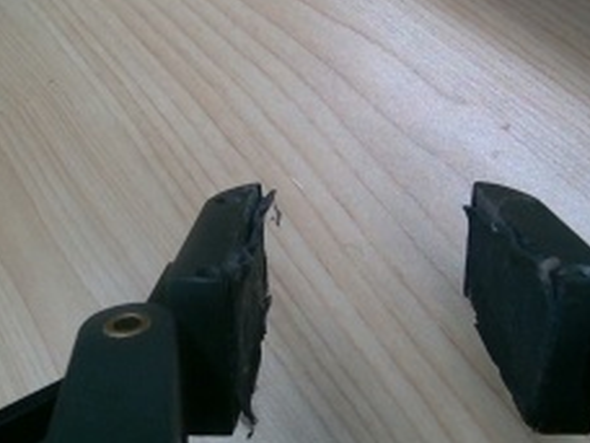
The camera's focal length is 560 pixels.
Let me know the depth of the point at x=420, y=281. 14.2 cm
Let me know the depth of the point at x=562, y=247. 7.5 cm
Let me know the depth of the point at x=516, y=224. 8.2 cm
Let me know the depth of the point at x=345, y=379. 14.2 cm
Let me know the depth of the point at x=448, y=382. 13.3 cm
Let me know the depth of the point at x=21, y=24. 22.5 cm
